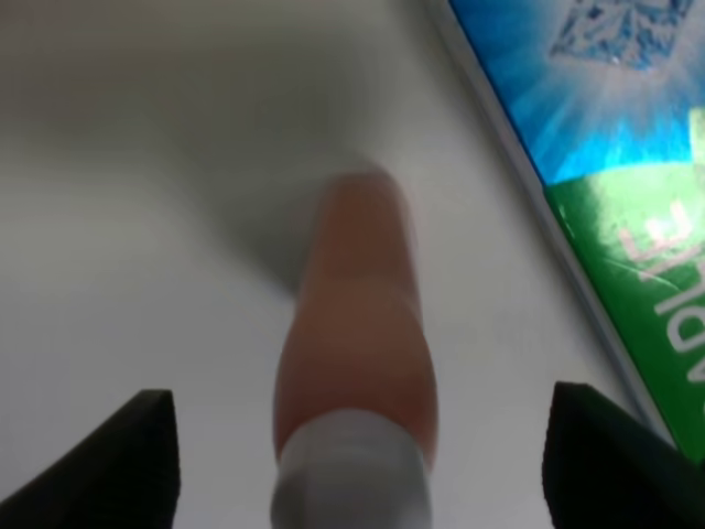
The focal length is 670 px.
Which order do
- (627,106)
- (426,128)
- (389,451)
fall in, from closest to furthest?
(389,451), (627,106), (426,128)

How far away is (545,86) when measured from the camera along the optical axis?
14.9cm

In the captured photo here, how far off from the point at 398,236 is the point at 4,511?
0.118 metres

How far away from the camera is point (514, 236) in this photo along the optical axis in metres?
0.209

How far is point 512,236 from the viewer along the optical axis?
0.209 metres

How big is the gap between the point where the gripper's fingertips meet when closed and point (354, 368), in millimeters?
12

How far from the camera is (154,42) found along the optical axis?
0.623 feet

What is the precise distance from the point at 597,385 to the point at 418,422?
126mm

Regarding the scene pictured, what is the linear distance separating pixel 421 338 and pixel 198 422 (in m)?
0.124

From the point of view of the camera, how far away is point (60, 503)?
82 millimetres

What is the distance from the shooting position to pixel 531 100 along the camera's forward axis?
0.151 meters

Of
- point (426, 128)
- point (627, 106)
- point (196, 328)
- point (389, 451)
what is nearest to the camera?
point (389, 451)

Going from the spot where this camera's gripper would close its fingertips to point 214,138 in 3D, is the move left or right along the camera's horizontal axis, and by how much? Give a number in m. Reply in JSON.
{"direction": "left", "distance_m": 0.044}

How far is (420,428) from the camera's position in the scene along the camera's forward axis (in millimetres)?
124

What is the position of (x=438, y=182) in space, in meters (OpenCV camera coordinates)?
(0.025, -0.025, 0.203)

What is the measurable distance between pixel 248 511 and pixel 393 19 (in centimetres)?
18.1

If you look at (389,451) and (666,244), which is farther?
(666,244)

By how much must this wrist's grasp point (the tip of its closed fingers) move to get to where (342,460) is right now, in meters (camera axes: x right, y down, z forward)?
(-0.005, 0.003, -0.008)

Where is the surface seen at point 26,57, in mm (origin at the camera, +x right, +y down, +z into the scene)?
(-93, -59, 193)

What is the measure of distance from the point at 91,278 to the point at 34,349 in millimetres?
36

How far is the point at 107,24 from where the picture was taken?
7.42 inches

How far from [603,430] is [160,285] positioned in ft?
0.515

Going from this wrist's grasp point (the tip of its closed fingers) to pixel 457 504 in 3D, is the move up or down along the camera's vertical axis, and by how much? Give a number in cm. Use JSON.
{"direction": "down", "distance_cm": 5.8}

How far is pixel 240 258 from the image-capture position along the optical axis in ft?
0.704

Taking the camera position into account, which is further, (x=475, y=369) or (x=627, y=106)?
(x=475, y=369)

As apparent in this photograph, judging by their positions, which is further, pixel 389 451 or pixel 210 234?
pixel 210 234

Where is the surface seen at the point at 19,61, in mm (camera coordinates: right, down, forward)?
(-96, -58, 193)
